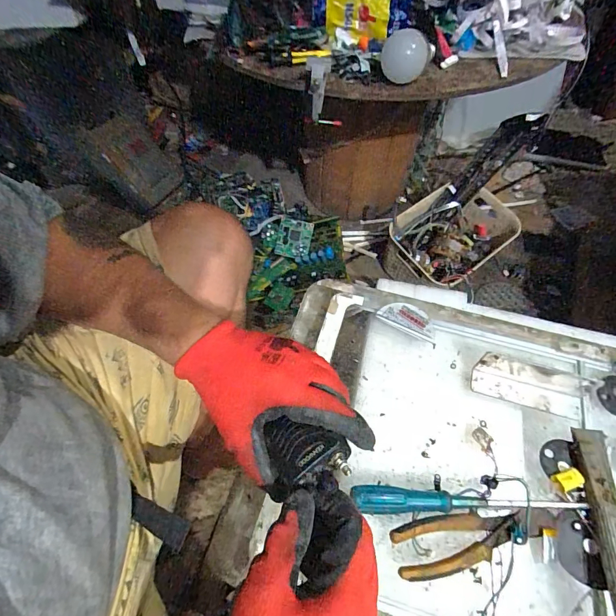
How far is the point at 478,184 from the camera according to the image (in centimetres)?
89.5

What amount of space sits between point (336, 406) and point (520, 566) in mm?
285

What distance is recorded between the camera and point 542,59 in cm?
60.5

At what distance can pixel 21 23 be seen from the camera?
887 mm

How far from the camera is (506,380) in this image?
486mm

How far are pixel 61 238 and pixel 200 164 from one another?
91.1 cm

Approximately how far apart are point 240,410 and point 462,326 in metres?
0.376

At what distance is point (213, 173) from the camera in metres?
1.144

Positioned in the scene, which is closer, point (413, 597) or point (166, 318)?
point (166, 318)

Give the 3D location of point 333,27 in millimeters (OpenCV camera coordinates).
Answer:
(39, -436, 585)

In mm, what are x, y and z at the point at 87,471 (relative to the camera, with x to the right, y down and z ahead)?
(-171, 127, 293)

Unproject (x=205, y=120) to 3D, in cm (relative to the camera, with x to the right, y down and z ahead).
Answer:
(-33.0, -60.7, 121.7)

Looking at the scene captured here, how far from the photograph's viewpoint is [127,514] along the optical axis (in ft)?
1.057

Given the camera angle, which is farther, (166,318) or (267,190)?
(267,190)

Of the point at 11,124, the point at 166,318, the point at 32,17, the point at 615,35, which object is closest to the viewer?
the point at 166,318

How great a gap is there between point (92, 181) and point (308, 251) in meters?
0.658

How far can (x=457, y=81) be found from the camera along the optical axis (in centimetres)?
54.7

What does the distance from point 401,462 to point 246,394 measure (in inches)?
9.76

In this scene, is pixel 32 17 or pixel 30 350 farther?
pixel 32 17

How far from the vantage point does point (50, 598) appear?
24.2 centimetres

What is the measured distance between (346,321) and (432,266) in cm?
39.1

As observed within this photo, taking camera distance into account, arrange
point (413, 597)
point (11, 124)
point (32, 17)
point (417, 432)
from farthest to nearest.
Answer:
point (11, 124), point (32, 17), point (417, 432), point (413, 597)

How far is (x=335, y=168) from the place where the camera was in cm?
93.5
